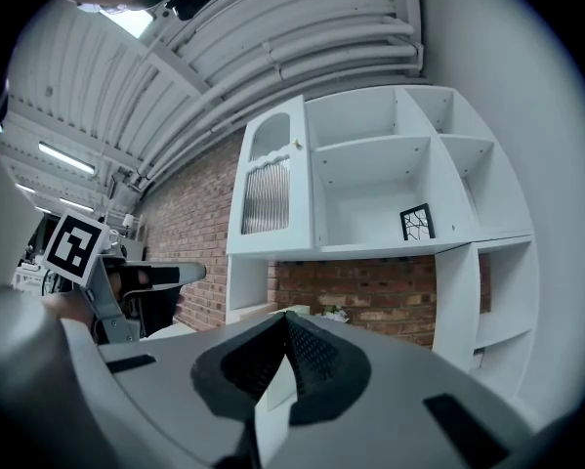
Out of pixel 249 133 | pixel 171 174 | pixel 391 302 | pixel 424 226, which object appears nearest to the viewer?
pixel 424 226

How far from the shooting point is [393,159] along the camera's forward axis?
0.427 meters

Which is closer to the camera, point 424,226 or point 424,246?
point 424,246

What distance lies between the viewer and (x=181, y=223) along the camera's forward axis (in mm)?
1205

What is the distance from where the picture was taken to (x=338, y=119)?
1.894ft

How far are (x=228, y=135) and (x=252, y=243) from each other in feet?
4.854

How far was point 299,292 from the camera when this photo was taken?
646 millimetres

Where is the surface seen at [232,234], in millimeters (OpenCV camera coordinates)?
(-195, -2, 461)

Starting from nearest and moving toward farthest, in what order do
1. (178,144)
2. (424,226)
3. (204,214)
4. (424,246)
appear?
(424,246) → (424,226) → (204,214) → (178,144)

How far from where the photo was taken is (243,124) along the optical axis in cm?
121.7

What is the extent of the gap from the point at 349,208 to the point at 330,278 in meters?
0.308

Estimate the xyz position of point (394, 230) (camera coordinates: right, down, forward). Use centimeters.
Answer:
(38.8, -1.8, 50.2)

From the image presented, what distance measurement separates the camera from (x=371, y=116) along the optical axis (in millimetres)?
536

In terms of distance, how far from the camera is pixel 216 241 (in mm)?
940

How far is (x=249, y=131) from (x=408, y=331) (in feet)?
3.565

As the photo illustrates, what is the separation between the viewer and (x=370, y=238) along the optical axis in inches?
20.92

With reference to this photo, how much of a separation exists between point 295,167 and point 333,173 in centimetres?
20.1

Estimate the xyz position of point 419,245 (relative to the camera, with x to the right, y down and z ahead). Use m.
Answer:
(0.280, 0.023, 0.268)

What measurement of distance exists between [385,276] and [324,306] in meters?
0.281

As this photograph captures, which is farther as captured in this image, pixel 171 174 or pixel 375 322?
pixel 171 174

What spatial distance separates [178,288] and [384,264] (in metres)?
0.651

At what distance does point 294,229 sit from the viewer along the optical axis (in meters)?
0.354

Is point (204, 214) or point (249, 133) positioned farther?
point (204, 214)
